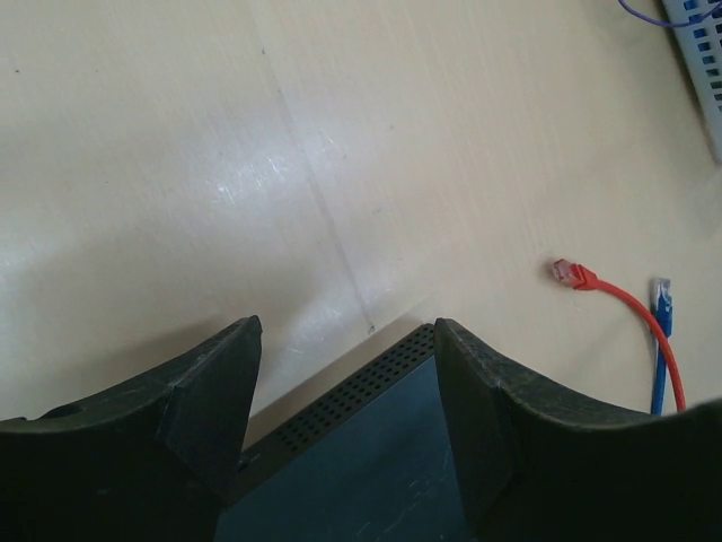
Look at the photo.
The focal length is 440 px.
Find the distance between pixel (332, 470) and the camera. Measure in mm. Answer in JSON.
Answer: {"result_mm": 160}
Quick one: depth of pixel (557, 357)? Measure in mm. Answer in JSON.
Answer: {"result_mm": 267}
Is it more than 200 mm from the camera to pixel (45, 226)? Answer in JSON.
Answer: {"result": false}
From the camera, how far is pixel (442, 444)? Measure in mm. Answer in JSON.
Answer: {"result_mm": 190}
